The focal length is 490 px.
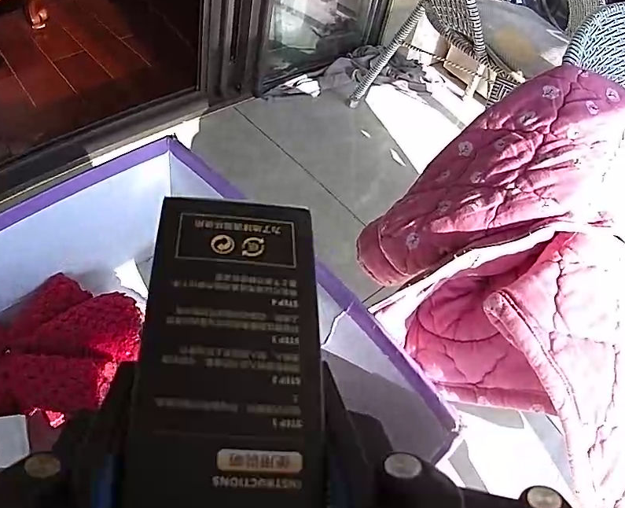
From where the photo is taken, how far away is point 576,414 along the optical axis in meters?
0.37

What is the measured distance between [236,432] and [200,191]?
8.60 inches

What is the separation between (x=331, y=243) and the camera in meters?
1.01

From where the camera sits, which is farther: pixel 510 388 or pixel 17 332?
pixel 510 388

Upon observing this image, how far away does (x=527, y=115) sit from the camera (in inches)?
18.53

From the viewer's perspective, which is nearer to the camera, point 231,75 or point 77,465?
point 77,465

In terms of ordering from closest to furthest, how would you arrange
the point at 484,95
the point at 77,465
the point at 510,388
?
the point at 77,465
the point at 510,388
the point at 484,95

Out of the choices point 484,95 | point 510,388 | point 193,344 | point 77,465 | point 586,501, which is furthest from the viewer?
point 484,95

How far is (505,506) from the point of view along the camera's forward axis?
76 millimetres

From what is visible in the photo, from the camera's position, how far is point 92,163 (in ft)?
3.26

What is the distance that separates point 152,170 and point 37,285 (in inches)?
4.27

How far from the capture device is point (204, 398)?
0.09 metres

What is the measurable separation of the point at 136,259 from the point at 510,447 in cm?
77.2

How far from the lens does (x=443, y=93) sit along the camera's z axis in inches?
56.72

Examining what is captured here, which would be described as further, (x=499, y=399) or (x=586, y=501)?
(x=499, y=399)

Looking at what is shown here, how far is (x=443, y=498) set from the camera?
0.07 meters

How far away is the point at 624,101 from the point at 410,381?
0.43 m

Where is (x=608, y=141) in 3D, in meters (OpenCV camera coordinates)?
(0.312, -0.113, 0.427)

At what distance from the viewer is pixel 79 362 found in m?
0.24

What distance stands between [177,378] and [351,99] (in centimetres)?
129.8

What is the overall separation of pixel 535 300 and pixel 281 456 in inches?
15.24

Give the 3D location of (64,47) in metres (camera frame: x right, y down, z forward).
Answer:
(-0.746, -0.654, 1.266)

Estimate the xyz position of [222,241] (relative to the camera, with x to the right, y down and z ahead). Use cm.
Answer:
(-2.0, -0.3, 11.0)
